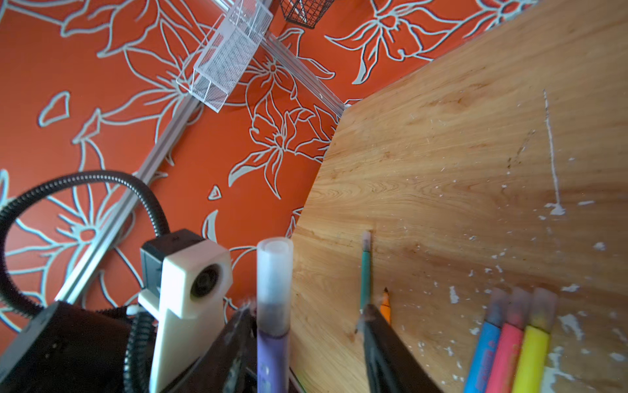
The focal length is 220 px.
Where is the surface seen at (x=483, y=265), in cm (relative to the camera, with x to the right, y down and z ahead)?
(21.4, 8.5, 26.6)

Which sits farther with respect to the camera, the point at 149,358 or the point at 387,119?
the point at 387,119

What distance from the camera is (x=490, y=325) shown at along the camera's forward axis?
23.0 centimetres

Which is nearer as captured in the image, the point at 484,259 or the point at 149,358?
the point at 149,358

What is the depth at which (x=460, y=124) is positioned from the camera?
386 millimetres

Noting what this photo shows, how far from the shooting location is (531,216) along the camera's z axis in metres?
0.25

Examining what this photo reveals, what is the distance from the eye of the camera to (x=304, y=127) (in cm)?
78.6

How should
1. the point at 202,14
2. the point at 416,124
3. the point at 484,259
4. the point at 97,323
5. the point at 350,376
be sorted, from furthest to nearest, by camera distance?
the point at 202,14, the point at 416,124, the point at 350,376, the point at 484,259, the point at 97,323

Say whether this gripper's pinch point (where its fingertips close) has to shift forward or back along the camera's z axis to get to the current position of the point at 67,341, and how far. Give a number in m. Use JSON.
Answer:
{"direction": "forward", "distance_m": 0.054}

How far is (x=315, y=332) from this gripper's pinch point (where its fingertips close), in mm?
395

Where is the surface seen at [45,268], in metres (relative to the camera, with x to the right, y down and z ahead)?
(-0.550, 0.154, 0.462)

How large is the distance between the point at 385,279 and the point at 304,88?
2.169 feet

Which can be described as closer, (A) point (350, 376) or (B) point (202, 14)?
(A) point (350, 376)

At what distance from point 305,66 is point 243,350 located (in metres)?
0.82

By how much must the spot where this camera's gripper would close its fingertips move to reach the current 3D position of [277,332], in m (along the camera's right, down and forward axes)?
(-0.012, 0.007, 0.001)

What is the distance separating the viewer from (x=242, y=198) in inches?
26.39

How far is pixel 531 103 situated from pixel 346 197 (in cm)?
35.2

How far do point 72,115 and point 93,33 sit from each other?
19.0 centimetres

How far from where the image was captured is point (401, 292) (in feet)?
1.08

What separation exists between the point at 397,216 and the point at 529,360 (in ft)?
0.75

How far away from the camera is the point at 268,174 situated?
715mm

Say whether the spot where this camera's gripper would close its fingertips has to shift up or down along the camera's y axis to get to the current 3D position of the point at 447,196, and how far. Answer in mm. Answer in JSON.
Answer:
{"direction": "up", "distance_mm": 41}

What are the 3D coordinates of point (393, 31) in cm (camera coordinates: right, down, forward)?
(21.6, -36.7, 54.4)

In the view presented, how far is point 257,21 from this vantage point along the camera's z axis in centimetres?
60.1

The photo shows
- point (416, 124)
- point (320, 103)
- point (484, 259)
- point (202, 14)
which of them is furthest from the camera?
point (320, 103)

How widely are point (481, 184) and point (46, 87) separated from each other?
0.85 m

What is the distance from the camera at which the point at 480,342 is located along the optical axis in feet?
0.76
